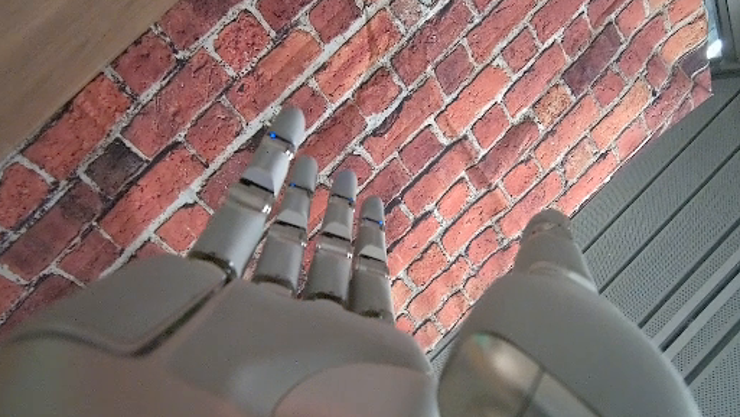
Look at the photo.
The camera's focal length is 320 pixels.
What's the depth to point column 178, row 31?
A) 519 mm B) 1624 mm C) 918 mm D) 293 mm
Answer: A) 519 mm
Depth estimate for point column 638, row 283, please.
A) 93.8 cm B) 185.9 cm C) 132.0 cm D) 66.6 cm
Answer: C) 132.0 cm
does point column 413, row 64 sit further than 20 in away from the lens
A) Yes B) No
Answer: A) Yes
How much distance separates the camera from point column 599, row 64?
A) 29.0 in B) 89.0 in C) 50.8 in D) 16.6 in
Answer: A) 29.0 in
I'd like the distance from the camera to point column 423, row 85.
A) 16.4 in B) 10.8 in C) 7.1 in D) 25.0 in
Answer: D) 25.0 in
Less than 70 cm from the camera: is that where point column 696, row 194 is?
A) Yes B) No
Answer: B) No
